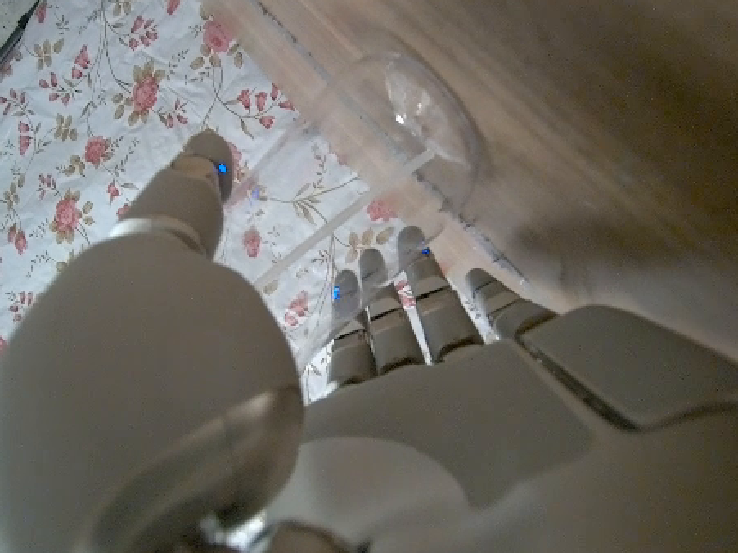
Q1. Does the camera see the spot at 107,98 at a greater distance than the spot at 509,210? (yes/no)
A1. Yes

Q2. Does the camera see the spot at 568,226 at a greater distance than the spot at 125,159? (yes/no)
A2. No

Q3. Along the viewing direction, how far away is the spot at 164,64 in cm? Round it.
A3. 58

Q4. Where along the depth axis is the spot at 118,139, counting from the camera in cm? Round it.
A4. 58

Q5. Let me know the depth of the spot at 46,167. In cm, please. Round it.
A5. 61

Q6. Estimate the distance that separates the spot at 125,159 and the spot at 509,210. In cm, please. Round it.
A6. 66

